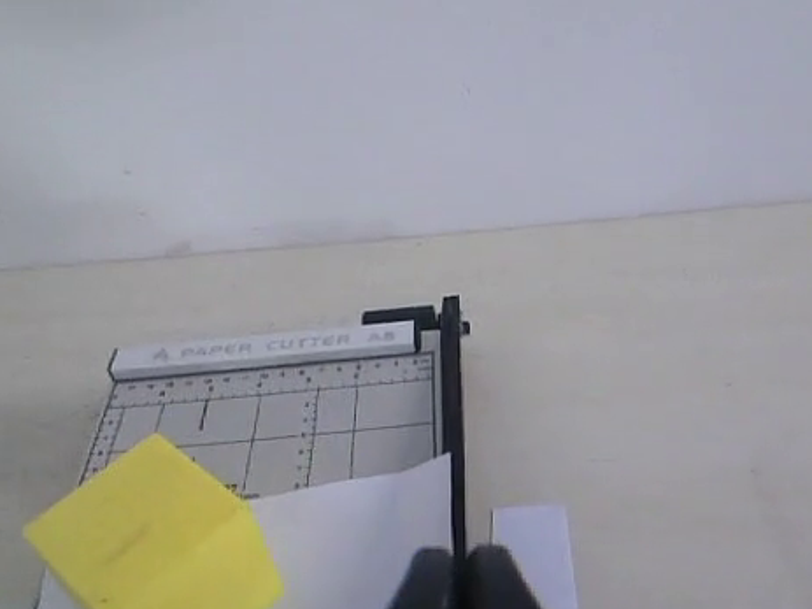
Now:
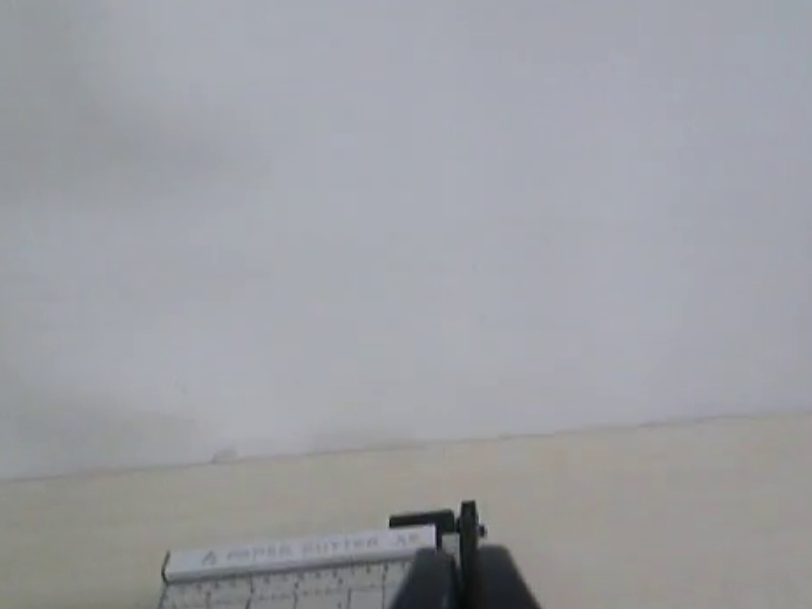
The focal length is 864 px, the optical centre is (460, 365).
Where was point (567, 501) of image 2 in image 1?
[561, 298]
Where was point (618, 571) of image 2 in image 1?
[615, 373]
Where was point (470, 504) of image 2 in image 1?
[454, 299]
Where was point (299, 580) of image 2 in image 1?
[262, 378]
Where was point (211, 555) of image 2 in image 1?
[163, 352]
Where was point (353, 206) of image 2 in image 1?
out of view
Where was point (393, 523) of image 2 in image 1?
[367, 320]
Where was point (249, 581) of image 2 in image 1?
[207, 380]
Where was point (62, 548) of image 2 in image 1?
[0, 343]
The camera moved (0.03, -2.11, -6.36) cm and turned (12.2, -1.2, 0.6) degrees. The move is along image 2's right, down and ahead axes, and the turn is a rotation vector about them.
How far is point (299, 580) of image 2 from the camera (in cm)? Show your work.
In image 1: (262, 378)
Lens distortion: small
Without the rotation = (262, 378) rotated by (-12.2, 1.2, -0.6) degrees = (277, 567)
Disparity in x = 277 - 299 = -22 px
Pixels from centre = 277 - 460 = -183 px
Depth = (focal length · move right - pixels from centre · move ahead) / disparity = (864 · 0.03 - (-183) · (-6.36)) / (-22) = (25.92 - 1163.88) / (-22) = -1137.96 / (-22) = 51.7 cm
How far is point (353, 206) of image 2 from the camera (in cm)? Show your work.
In image 1: out of view, so can't triangulate
Depth ≈ 55.2 cm
